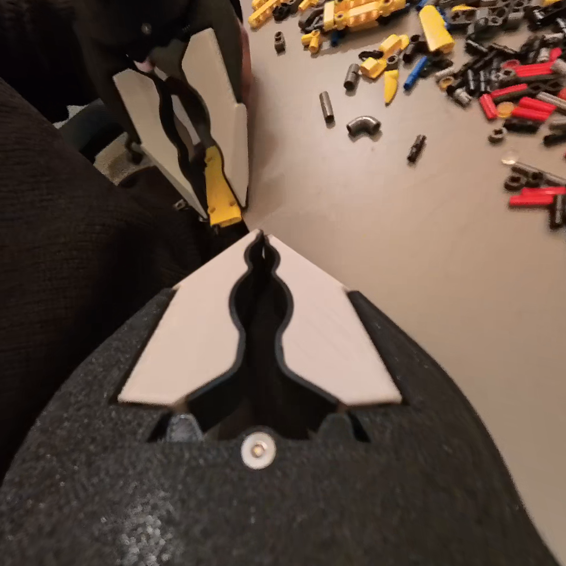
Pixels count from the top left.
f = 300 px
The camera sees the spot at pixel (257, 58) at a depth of 25.5cm.
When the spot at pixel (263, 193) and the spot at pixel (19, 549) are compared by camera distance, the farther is the spot at pixel (263, 193).
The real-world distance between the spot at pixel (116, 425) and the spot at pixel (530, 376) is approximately 15.6cm.
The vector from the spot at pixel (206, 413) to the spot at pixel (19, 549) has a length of 3.4cm.
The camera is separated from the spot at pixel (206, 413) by 6.9cm.
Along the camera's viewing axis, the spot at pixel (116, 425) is 6.0cm out.
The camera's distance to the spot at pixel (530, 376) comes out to 13.3cm.
